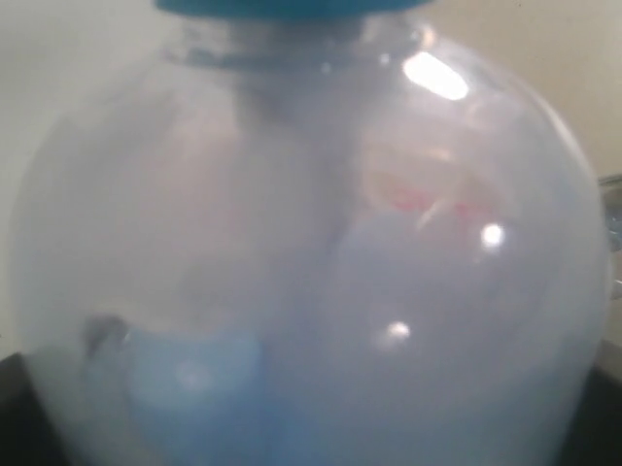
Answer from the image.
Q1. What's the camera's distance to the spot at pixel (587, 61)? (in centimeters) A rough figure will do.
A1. 37

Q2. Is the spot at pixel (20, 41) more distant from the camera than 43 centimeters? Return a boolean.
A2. false

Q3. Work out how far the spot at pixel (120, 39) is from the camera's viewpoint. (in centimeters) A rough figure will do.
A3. 36

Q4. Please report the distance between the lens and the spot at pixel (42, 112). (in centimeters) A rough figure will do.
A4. 33

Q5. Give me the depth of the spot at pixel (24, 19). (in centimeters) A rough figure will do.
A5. 31

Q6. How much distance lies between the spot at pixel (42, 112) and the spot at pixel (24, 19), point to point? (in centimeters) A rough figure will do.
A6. 6

